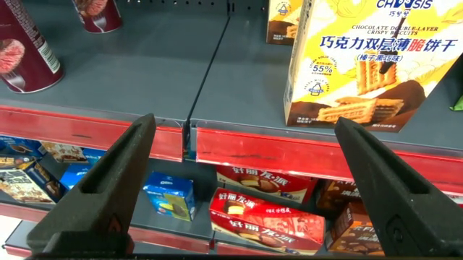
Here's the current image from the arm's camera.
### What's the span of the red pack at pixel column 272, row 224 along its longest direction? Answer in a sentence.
Judging from the image, the red pack at pixel column 272, row 224 is about 24.1 cm long.

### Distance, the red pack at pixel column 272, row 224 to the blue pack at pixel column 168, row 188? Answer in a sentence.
A string stretched from the red pack at pixel column 272, row 224 to the blue pack at pixel column 168, row 188 would measure 24.2 cm.

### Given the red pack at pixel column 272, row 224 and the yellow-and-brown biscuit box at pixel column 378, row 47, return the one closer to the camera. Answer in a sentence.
In the depth comparison of the red pack at pixel column 272, row 224 and the yellow-and-brown biscuit box at pixel column 378, row 47, the closer one is the yellow-and-brown biscuit box.

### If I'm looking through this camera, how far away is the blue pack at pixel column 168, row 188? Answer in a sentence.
In camera coordinates, the blue pack at pixel column 168, row 188 has a depth of 53.6 cm.

